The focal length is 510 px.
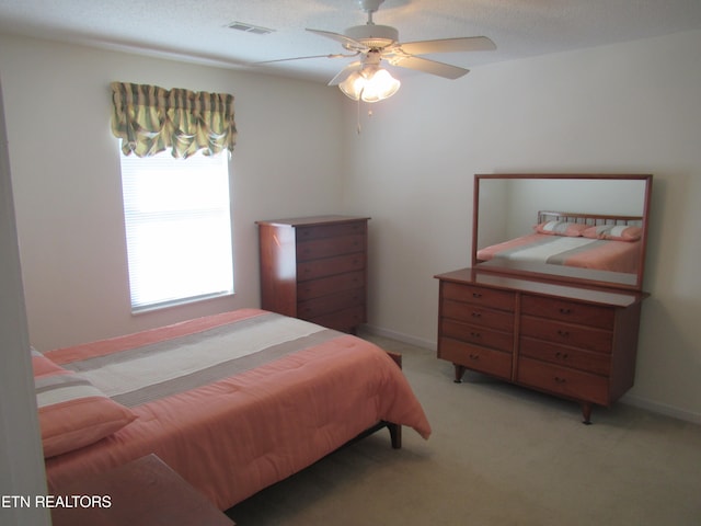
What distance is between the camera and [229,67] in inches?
159

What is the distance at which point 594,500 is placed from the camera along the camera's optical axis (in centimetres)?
248

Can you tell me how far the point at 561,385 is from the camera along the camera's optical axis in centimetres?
329

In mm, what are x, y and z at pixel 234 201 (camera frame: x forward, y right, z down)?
(4297, -974, -522)

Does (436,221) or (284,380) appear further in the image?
(436,221)

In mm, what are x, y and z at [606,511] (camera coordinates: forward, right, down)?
(2404, 1206, 1170)

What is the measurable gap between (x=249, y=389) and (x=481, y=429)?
1.61m

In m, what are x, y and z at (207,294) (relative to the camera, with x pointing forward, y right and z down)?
(4.23, -1.19, 0.26)

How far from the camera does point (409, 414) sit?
9.15ft

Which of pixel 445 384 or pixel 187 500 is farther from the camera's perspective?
pixel 445 384

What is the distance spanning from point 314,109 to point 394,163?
36.6 inches

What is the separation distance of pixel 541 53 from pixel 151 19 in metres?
2.55

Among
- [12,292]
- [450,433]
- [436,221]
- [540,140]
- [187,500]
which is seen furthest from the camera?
[436,221]

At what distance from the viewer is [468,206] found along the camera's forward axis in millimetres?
4211

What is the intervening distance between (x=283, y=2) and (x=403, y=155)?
2.27m

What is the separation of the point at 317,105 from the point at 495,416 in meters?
3.16

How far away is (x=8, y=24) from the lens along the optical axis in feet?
9.29

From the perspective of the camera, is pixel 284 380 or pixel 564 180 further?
pixel 564 180

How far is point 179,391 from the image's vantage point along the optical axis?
7.47 ft

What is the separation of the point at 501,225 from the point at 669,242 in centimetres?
113

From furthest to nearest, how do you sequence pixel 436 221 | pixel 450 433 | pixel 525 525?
pixel 436 221
pixel 450 433
pixel 525 525

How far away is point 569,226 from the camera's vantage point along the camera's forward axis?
143 inches

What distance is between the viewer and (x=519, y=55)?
3.63 metres
